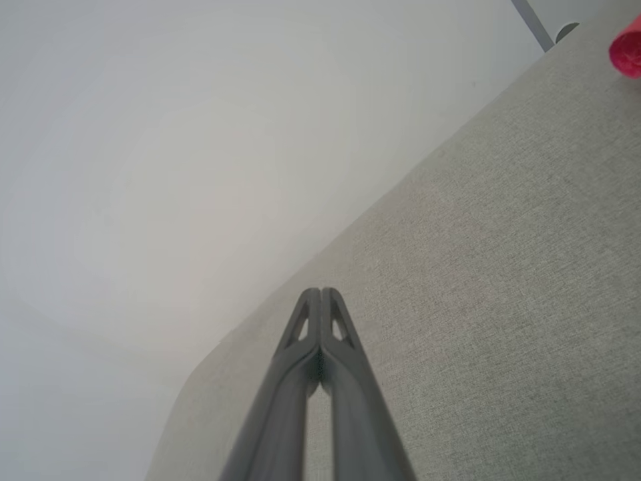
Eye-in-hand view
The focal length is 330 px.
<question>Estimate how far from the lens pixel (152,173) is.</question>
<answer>Approximately 61.5 cm</answer>
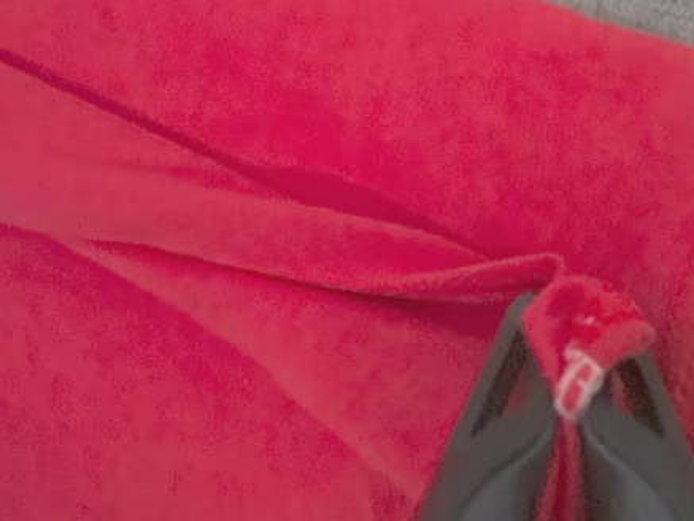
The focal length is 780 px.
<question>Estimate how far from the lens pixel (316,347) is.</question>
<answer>Approximately 12.2 cm</answer>
